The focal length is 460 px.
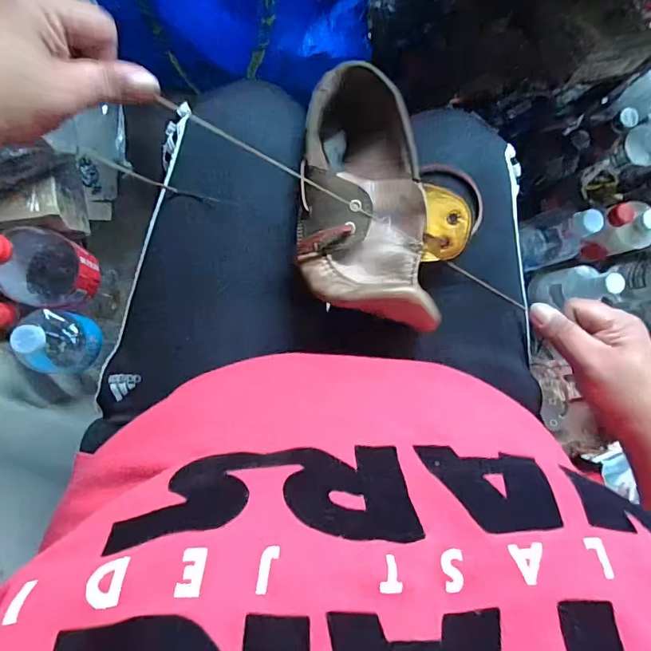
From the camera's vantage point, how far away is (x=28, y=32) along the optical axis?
0.743ft

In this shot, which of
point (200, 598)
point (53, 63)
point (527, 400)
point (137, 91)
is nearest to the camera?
point (200, 598)

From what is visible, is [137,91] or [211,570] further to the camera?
[137,91]

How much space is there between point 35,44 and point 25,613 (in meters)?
0.253

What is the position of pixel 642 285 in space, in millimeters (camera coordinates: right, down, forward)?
(519, -66, 744)

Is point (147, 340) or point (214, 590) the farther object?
point (147, 340)

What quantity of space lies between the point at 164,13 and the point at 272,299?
1.453 feet

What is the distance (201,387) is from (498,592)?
0.197 metres

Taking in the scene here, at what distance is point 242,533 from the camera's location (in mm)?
149

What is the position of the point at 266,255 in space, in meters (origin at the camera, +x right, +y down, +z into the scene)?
(-0.044, -0.052, 0.342)

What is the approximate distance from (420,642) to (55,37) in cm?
31.3

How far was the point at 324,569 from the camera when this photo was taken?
0.147 m

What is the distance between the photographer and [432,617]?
0.146 meters

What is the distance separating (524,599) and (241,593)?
0.298ft

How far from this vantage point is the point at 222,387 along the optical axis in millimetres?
278

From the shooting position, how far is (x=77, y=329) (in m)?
0.560

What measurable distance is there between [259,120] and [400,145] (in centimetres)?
11.1

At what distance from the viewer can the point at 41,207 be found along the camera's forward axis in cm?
53.9

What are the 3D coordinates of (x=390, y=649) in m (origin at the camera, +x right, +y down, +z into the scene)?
(0.020, 0.099, 0.139)

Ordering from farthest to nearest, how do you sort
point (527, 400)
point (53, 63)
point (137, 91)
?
point (527, 400)
point (137, 91)
point (53, 63)

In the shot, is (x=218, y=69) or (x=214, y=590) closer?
(x=214, y=590)

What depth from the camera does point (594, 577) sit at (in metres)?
0.151

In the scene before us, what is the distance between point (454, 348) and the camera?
0.356 metres
